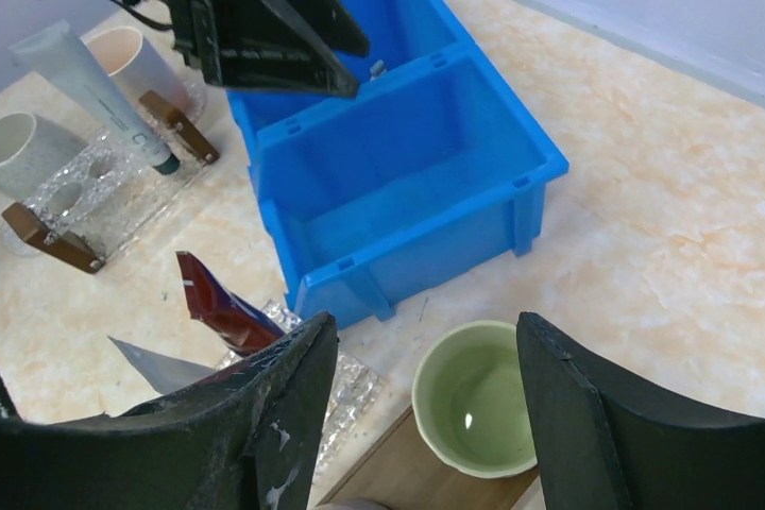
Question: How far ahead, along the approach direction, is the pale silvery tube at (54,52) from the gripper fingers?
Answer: 12.0 inches from the fingertips.

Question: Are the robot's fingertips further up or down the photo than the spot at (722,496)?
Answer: The robot's fingertips are further up in the photo.

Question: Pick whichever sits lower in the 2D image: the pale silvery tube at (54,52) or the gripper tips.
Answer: In the 2D image, the gripper tips appear lower than the pale silvery tube at (54,52).

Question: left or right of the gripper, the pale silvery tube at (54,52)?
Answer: left

